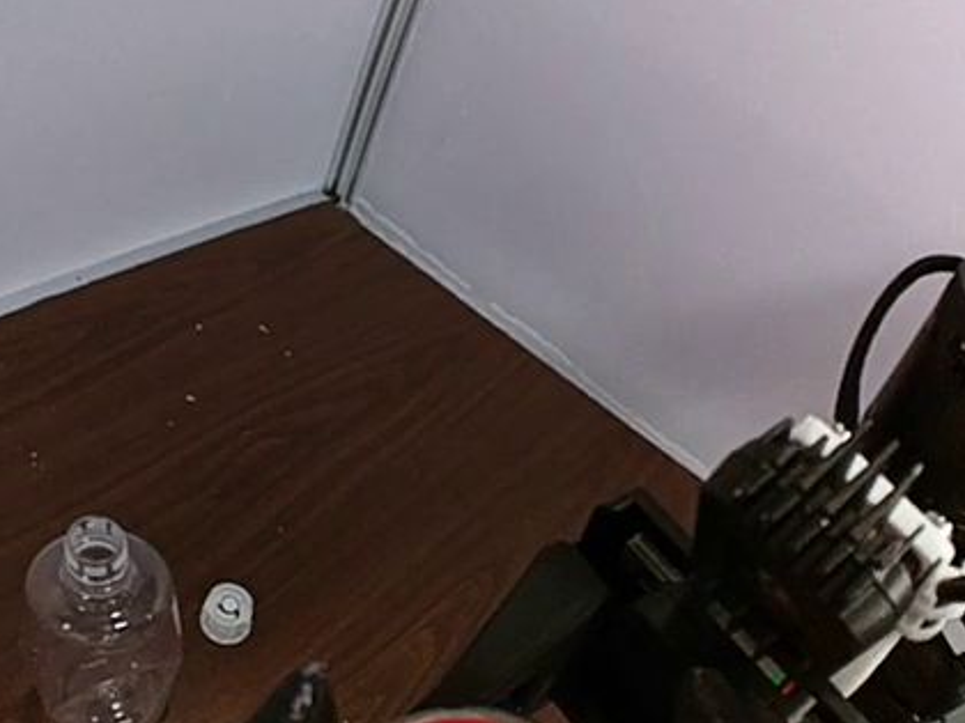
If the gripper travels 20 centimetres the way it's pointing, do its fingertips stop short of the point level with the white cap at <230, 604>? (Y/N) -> Y
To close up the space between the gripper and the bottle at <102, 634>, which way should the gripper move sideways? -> Left
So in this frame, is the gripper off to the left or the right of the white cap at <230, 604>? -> Right
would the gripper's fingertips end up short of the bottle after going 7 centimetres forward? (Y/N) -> Y
